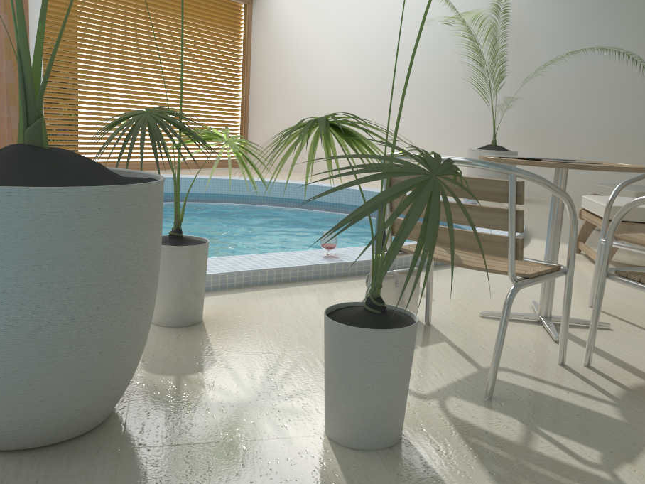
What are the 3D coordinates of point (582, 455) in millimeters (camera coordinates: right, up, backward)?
(674, -555, -1630)

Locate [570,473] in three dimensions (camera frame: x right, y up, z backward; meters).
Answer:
(0.61, -0.57, -1.54)

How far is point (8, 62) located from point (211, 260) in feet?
16.9

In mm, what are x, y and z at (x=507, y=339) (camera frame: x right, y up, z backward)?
(749, -394, -2541)

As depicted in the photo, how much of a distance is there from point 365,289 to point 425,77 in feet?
23.4

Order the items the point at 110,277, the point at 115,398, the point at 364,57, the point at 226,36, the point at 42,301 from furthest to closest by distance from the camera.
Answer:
the point at 226,36
the point at 364,57
the point at 115,398
the point at 110,277
the point at 42,301

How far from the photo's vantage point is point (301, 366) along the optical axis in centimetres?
214

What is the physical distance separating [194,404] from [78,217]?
2.31ft

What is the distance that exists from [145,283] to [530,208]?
21.6 feet

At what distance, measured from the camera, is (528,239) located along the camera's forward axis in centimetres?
509

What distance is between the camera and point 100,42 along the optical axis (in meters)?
8.90

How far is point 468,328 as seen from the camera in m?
2.65

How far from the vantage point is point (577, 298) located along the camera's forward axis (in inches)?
129

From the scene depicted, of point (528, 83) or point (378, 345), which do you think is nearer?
point (378, 345)

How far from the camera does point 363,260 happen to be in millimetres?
3540

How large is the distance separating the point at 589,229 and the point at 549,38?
198 inches

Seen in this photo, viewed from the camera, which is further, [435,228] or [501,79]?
[501,79]

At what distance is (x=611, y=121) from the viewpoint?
8336 millimetres

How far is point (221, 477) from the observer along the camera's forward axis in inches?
57.2

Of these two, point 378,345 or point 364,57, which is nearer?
point 378,345

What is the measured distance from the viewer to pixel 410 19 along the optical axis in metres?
9.65

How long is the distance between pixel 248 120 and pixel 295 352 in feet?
31.8

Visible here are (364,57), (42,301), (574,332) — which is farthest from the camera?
(364,57)
